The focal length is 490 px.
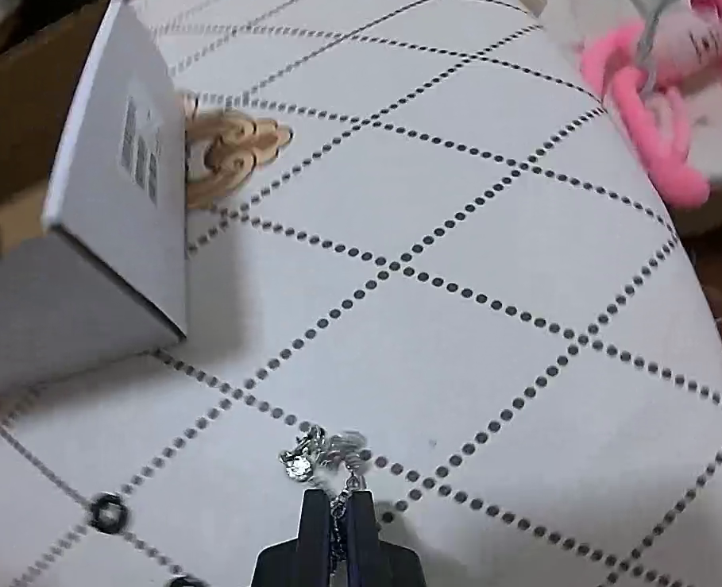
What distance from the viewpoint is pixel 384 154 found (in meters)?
0.18

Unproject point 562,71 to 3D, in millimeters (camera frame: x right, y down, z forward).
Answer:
(89, -102, 191)

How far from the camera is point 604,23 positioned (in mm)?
577

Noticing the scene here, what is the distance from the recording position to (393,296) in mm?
152

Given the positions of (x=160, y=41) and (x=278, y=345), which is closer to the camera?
(x=278, y=345)

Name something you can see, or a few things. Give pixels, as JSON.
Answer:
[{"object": "thin crystal-pendant necklace", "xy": [320, 456]}]

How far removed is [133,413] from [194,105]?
0.477ft

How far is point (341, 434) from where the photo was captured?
134 millimetres

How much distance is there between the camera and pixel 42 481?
0.14 meters

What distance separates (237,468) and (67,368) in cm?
7.6

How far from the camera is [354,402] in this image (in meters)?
0.14

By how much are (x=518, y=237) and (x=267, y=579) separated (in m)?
0.13

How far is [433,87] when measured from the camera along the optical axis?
0.633 ft

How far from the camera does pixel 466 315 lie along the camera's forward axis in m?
0.15

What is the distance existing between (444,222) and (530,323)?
0.04m

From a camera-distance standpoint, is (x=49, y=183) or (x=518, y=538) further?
(x=49, y=183)

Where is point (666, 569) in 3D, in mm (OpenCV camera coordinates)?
(89, 73, 103)

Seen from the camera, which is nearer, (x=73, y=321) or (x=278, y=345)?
(x=73, y=321)
